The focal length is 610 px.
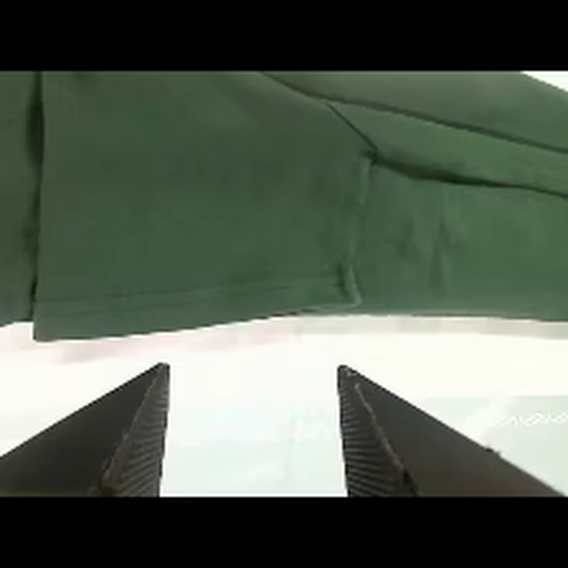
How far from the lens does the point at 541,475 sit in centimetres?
47.5

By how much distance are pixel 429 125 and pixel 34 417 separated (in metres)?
0.27

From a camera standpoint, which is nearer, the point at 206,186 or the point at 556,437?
the point at 206,186

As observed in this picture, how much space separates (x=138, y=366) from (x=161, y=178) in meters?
0.10

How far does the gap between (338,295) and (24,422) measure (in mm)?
176

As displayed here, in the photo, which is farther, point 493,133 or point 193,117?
point 493,133

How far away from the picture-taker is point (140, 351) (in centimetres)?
31.4

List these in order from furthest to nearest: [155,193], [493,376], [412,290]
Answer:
[493,376]
[412,290]
[155,193]

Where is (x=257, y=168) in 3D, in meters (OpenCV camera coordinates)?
(-0.004, -0.065, 0.318)

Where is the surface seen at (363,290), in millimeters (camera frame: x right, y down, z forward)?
(57, -2, 352)

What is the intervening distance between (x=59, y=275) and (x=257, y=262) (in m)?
0.10

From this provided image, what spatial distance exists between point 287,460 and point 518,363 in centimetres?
20.7

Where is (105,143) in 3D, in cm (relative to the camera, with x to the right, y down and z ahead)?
(-7.4, -7.0, 28.3)

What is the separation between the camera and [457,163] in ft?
1.22

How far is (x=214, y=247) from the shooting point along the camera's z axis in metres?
0.31

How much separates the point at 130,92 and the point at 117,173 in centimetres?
3.9

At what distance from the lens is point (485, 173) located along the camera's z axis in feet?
1.25

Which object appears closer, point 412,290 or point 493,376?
point 412,290

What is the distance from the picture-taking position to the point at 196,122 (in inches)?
11.87

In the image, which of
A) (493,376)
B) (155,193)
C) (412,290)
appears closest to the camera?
(155,193)

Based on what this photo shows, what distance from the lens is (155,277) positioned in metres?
0.30

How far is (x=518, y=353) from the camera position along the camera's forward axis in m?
0.46

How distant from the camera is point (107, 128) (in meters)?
0.28
